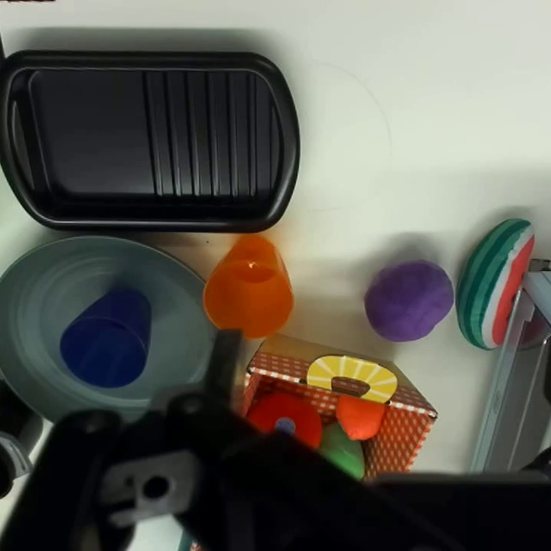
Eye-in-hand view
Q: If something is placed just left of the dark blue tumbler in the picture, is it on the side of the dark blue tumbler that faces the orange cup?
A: No.
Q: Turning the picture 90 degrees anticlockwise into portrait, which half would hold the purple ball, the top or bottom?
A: Top.
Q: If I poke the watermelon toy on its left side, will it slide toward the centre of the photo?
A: No.
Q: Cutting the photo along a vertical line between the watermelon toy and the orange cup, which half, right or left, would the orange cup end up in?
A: Left.
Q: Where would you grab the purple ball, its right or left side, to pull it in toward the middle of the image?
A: Left.
